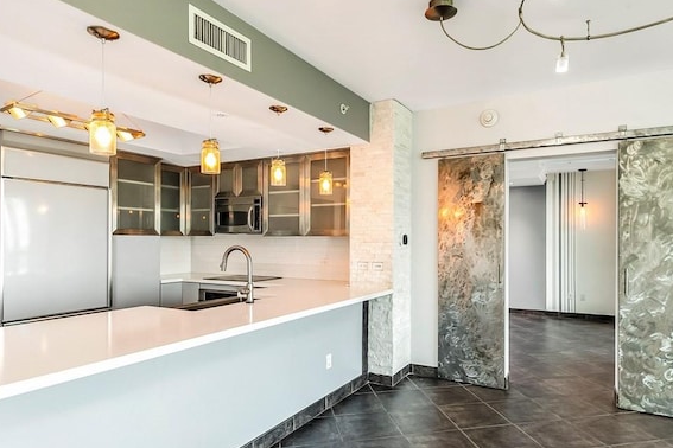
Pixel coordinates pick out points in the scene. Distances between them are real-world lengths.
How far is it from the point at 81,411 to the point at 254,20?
7.08ft

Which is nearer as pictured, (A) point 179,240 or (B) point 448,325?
(B) point 448,325

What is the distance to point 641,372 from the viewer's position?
3136mm

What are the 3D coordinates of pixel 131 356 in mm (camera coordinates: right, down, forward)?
(-809, 523, 1665)

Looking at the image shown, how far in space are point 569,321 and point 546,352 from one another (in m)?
2.15

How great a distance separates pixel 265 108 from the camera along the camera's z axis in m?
2.88

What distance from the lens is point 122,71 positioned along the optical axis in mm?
2273

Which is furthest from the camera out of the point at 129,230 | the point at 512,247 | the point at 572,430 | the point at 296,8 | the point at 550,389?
the point at 512,247

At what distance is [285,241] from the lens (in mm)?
5159

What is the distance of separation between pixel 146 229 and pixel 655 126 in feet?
16.6

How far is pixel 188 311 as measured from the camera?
2.70 meters

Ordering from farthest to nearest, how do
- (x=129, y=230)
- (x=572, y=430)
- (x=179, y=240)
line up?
1. (x=179, y=240)
2. (x=129, y=230)
3. (x=572, y=430)

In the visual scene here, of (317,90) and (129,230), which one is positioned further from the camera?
(129,230)

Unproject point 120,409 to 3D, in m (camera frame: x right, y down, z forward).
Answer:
(-0.99, 0.86, 1.94)

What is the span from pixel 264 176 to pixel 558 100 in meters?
3.11

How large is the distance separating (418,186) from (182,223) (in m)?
3.09

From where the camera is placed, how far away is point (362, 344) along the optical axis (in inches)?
153

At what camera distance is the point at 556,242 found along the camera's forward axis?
7031 millimetres

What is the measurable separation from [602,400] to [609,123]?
2.32 m

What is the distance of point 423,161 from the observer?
13.7ft

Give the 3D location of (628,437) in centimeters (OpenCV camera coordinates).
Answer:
(201, 148, 276)

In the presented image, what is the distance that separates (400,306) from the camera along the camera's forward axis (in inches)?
156
